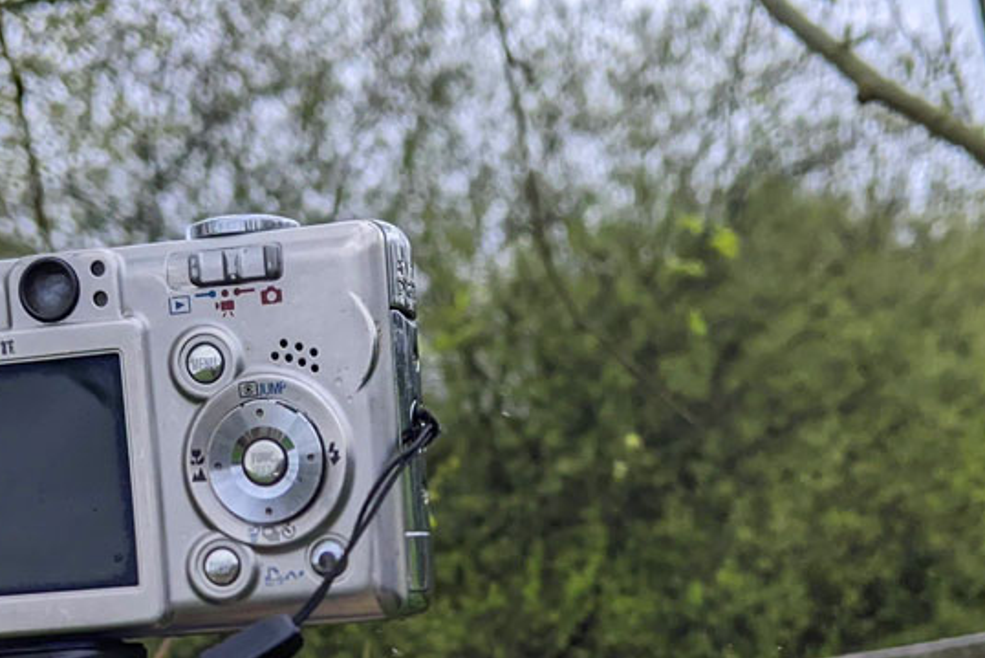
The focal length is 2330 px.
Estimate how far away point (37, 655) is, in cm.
33.4
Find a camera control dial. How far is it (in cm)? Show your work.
Location: (266, 462)
Edges: (264, 541), (266, 400)
Size in the image = sqrt((266 - 264)^2 + (541 - 400)^2) = 141 px
Real size ≈ 2.0 cm
Depth = focal length * real size / size in the image = 2330 * 2.0 / 141 = 33.0 cm
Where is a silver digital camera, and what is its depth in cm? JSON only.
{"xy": [119, 435], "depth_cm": 33.4}
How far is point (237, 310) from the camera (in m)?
0.335
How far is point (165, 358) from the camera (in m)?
0.335
